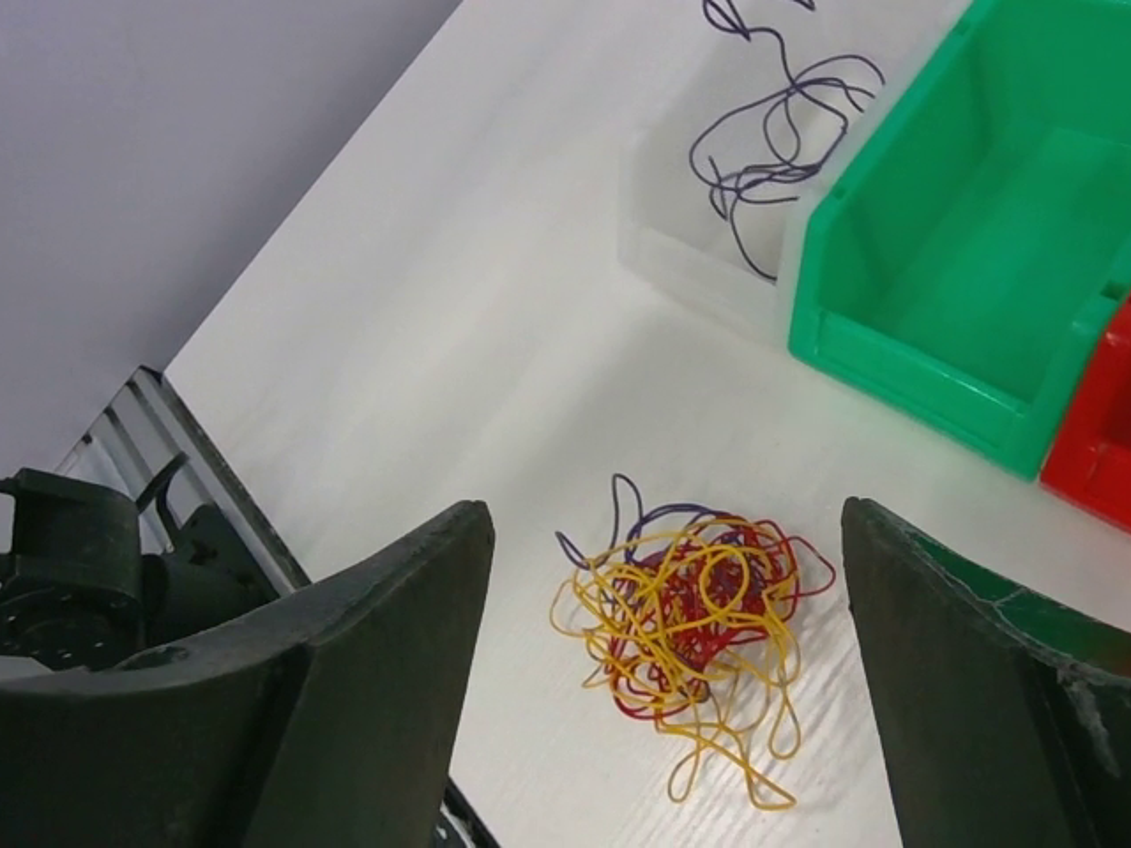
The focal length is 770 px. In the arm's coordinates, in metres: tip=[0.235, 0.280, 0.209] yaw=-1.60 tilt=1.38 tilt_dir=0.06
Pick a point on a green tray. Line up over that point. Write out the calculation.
Green tray: at (1018, 184)
Where the gripper would land: (873, 668)
Gap right in the image ≈ 0.097 m
Gap up in the image ≈ 0.216 m
Image right, in the arm's axes = (cos(yaw), sin(yaw)) = (cos(-1.60), sin(-1.60)) = (-0.029, -1.000)
Image up, in the arm's axes = (-sin(yaw), cos(yaw)) = (1.000, -0.029)
Move = gap right * image right + gap up * image up = 0.097 * (-0.029, -1.000) + 0.216 * (1.000, -0.029) = (0.213, -0.103) m
New position = tip + move = (0.235, 0.280) + (0.213, -0.103) = (0.448, 0.177) m
Length of the move = sqrt(0.213^2 + (-0.103)^2) = 0.237 m
Lined up before the move (within 0.02 m)? 0.237 >= 0.02, so no
